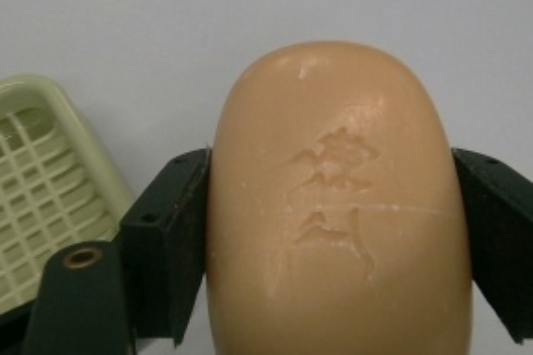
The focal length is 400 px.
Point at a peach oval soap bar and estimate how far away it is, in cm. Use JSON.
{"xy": [338, 266], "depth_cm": 6.7}
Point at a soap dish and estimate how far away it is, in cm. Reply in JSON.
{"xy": [10, 188], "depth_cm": 17.2}
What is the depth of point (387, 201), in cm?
7.1
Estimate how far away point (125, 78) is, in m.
0.221
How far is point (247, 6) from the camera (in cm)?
25.1
